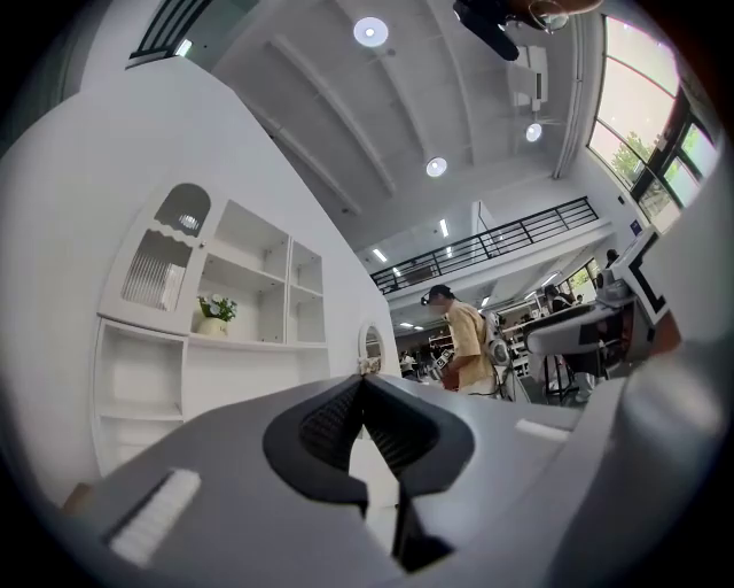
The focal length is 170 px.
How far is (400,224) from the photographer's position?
5.598 metres

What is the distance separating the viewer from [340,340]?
4.778 feet

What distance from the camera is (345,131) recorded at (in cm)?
341.0

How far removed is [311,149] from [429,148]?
3196 mm

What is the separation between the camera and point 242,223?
0.769m

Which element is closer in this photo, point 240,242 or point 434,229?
point 240,242

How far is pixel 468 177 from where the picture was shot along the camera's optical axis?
441.6cm

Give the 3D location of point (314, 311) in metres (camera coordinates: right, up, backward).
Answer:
(-0.296, -0.124, -1.049)

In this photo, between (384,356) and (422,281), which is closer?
(384,356)

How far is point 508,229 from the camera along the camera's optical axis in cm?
372.1

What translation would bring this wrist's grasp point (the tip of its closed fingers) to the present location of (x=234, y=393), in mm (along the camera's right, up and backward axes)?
(-594, -413, -511)

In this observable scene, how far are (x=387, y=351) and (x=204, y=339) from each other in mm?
2004

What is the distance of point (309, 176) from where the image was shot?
415.8 cm

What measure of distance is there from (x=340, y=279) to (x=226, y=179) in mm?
1293

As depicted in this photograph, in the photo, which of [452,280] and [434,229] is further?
[434,229]

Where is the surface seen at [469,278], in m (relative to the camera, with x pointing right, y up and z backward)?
(2.586, 0.321, -3.797)

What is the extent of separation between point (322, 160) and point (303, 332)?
16.066ft

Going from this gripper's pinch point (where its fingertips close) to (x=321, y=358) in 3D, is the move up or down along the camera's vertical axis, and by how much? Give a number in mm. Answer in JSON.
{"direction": "down", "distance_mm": 336}

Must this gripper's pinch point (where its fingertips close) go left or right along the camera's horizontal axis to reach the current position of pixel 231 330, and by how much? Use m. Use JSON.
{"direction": "left", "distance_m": 0.639}

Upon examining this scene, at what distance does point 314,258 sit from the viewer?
1.165 meters

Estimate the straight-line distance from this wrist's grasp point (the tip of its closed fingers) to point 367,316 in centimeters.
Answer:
197.4

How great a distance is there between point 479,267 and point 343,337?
3.815 meters

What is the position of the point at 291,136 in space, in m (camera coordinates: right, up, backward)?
(-1.747, 3.859, -3.257)

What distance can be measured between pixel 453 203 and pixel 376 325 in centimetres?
520.4

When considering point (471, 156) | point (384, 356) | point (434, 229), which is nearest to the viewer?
point (384, 356)

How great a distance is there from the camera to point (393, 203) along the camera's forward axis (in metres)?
5.289

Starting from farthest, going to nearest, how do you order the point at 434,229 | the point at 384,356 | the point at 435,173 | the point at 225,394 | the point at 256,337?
the point at 434,229
the point at 435,173
the point at 384,356
the point at 256,337
the point at 225,394
